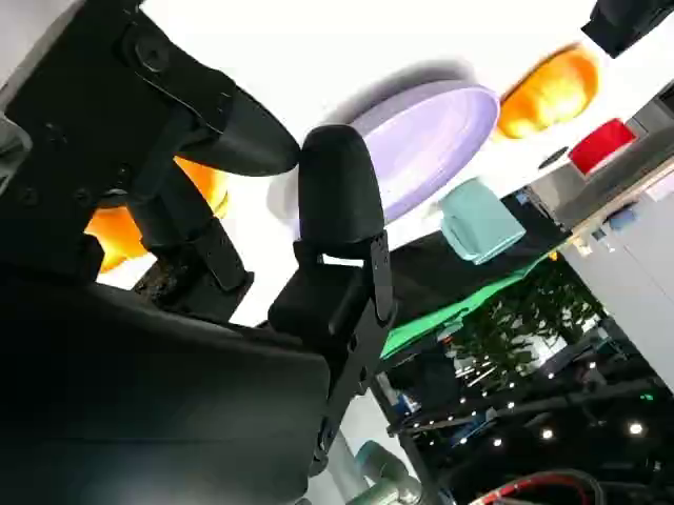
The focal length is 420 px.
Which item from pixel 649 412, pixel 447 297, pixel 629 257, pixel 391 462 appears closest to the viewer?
pixel 447 297

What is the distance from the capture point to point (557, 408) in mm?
4125

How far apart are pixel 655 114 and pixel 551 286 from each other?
2112 millimetres

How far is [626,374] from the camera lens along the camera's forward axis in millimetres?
3770

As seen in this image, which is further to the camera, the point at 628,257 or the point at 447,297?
the point at 628,257

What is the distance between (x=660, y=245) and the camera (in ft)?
7.421

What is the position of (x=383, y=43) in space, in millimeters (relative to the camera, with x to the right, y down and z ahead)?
(26, -119, 228)

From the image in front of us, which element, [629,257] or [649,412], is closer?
[629,257]

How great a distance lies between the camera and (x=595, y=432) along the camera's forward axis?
390.1cm

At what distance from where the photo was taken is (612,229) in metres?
2.323

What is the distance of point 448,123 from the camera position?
34.5cm

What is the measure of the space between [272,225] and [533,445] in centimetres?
488.2

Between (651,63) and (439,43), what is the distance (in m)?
0.463

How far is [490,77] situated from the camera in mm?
328

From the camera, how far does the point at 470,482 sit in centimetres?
467.2

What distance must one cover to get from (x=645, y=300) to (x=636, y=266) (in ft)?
0.724

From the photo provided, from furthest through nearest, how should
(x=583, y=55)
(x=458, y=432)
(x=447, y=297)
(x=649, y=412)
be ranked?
(x=458, y=432)
(x=649, y=412)
(x=447, y=297)
(x=583, y=55)

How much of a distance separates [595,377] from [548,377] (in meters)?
0.429

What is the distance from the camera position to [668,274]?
7.520 feet

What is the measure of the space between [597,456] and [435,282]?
13.178 feet

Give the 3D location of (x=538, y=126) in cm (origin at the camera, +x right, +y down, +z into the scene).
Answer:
(18.4, -11.9, 37.4)

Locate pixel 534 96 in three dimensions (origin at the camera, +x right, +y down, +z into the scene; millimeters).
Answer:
(172, -141, 358)

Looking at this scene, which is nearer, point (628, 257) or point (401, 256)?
point (401, 256)
